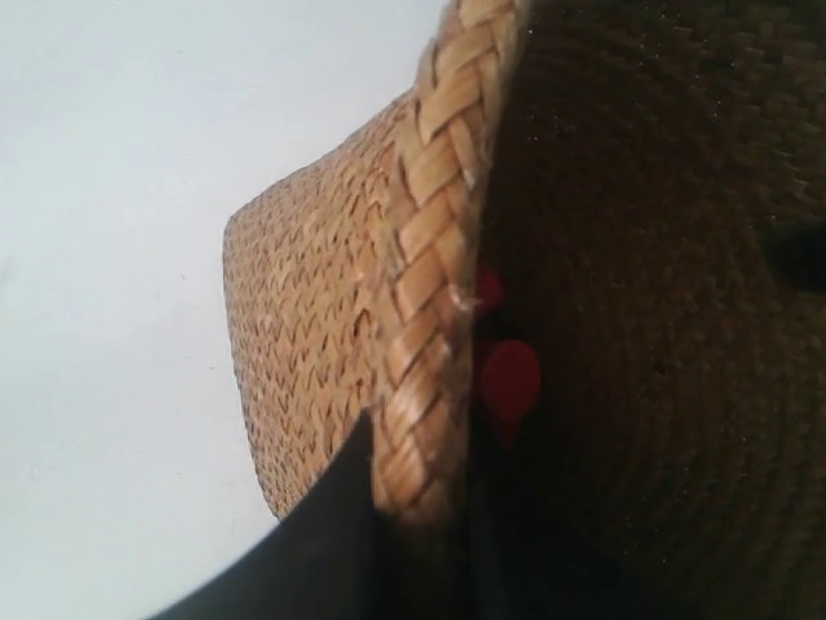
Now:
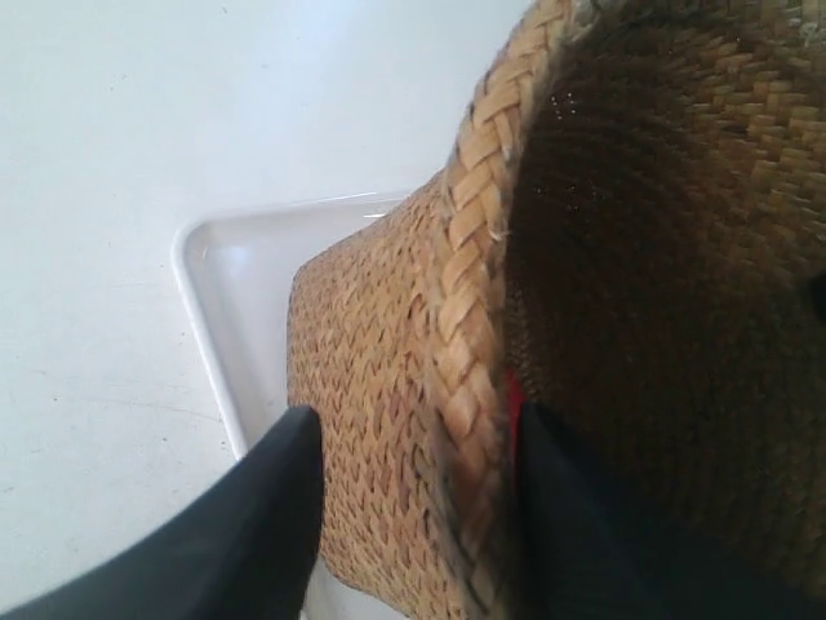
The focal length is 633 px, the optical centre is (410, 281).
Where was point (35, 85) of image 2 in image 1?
[337, 38]
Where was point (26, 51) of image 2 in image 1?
[328, 20]
